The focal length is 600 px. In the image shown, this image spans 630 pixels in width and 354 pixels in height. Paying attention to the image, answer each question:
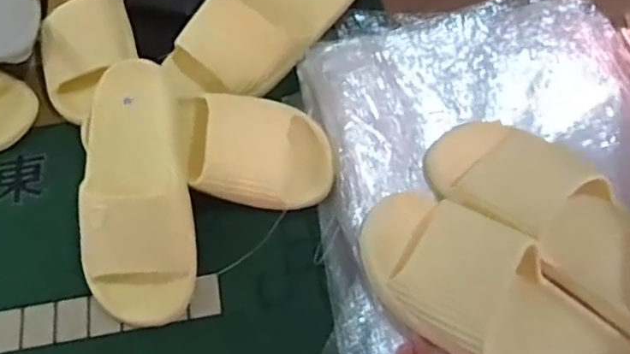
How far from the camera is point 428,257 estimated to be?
51.3 cm

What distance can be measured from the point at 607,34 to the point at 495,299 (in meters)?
0.338

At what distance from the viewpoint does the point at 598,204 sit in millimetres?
526

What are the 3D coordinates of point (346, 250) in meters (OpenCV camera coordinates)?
(0.029, 0.070, 0.562)

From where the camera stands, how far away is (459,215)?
1.695 feet

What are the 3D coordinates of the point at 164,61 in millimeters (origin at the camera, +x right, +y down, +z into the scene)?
(-163, -125, 645)

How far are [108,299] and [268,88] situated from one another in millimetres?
261

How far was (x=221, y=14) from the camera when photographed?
2.001 ft

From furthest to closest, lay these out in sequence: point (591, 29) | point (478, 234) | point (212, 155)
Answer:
point (591, 29)
point (212, 155)
point (478, 234)

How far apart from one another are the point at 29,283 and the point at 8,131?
17.2cm

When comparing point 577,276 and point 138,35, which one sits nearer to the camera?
point 577,276

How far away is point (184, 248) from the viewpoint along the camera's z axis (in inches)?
21.61

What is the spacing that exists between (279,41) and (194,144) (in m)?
0.138

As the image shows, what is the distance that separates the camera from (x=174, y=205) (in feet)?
1.788

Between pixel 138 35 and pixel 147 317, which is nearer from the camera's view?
pixel 147 317

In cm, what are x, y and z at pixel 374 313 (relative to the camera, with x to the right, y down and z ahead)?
(5.3, 12.2, 53.4)

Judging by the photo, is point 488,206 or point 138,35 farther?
point 138,35

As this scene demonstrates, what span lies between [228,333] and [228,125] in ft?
0.678

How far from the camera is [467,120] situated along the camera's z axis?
593 mm

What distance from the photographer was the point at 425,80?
60.3cm

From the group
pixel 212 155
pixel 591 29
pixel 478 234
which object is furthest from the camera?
pixel 591 29

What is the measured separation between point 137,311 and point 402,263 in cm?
24.0

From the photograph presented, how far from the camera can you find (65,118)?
63.8 cm
